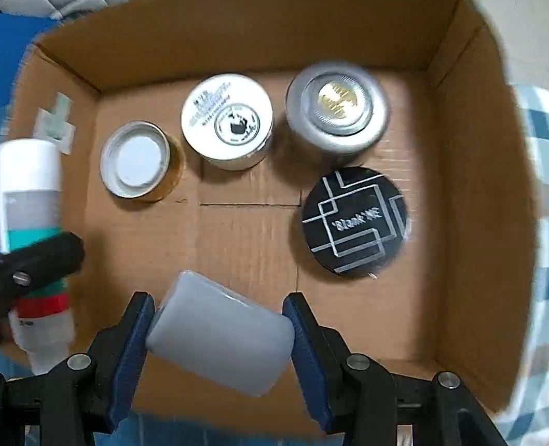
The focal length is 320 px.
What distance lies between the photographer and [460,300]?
194mm

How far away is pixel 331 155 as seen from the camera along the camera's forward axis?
0.193m

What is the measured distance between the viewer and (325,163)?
0.211m

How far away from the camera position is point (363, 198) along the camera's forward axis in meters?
0.205

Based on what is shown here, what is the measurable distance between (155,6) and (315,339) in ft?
0.701

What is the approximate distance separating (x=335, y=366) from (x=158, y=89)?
10.65 inches

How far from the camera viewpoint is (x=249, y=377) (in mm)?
97

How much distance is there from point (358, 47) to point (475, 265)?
0.175 m

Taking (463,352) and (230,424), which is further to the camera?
(463,352)

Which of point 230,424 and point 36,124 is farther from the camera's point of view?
point 36,124

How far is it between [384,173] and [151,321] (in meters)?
0.196

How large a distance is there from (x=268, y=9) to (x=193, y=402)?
0.242 metres

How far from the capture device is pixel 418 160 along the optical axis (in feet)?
0.753

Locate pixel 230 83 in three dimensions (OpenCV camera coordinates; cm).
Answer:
(-2.9, -10.0, 21.3)

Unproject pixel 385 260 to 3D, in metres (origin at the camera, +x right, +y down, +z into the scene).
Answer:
(0.072, 0.024, 0.198)

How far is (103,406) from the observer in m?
0.057

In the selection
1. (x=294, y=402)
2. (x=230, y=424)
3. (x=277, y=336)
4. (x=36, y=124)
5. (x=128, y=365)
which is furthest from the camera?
(x=36, y=124)

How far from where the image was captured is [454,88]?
19.1 centimetres

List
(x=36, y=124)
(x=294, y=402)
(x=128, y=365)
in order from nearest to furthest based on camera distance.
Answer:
(x=128, y=365) → (x=294, y=402) → (x=36, y=124)

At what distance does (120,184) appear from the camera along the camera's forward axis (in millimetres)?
230

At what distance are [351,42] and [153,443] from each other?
0.386m

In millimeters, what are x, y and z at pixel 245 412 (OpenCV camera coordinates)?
(-11, 97, 143)

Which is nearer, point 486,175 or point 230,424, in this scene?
point 230,424
